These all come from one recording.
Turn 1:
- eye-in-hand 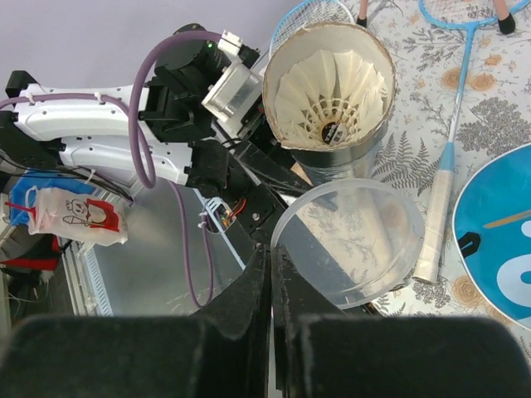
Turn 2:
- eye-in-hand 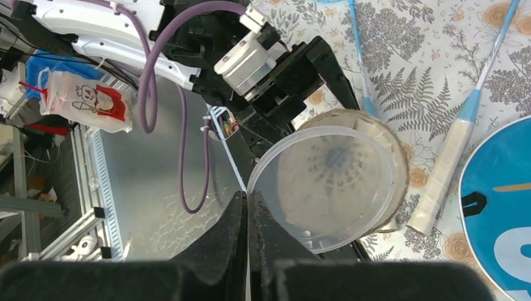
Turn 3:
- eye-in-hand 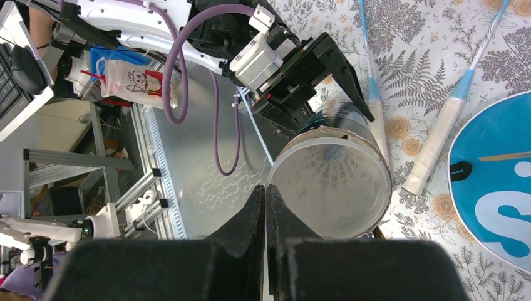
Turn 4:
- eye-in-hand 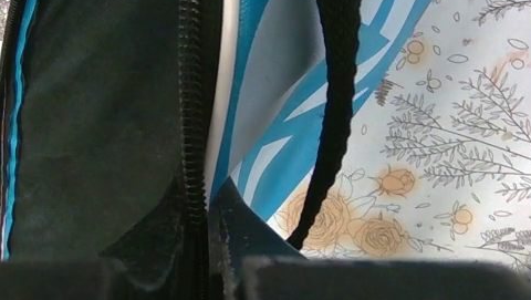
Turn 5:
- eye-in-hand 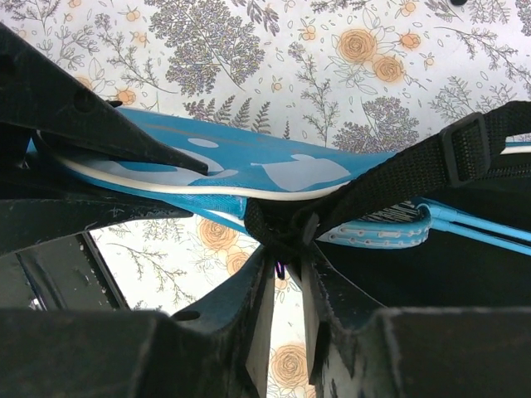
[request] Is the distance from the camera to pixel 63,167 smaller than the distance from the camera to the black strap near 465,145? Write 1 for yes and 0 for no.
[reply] 0
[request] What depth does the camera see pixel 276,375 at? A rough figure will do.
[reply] 335 mm
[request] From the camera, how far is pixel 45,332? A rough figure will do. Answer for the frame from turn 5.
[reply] 34 mm
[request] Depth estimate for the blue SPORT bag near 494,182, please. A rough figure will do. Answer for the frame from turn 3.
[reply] 369 mm
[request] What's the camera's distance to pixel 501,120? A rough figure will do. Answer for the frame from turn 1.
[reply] 496 mm
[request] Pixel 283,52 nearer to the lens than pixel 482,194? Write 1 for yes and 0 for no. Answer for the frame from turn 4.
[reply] 1
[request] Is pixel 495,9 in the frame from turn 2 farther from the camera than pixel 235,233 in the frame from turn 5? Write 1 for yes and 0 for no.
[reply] 1
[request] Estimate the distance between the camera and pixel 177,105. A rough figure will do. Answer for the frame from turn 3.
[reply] 842 mm
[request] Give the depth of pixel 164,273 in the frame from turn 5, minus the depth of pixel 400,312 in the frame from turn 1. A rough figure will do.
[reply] -130 mm
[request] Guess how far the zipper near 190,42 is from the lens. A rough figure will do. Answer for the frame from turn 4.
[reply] 99 mm
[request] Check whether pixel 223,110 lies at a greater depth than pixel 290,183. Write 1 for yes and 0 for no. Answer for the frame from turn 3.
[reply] 1
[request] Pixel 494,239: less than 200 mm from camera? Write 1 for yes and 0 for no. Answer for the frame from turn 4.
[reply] 0
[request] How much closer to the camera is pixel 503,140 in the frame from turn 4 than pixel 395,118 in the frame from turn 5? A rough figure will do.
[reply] 54 mm
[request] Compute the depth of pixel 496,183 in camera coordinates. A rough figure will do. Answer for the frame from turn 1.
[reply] 458 mm
